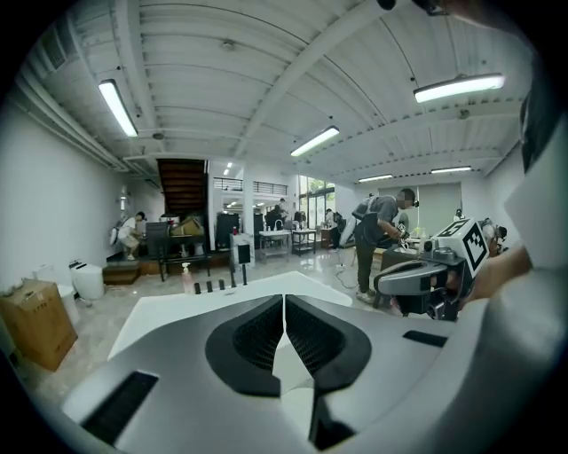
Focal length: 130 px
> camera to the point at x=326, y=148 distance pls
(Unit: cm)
Around 323 centimetres.
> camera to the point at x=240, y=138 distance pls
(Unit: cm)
Around 241 centimetres.
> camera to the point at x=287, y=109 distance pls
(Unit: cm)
Around 187 centimetres.
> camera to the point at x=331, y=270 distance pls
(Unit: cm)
Around 296 centimetres.
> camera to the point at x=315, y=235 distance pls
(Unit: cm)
Around 456 centimetres.
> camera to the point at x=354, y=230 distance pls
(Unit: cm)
Around 184 centimetres.
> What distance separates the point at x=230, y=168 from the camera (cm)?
Around 430 centimetres.
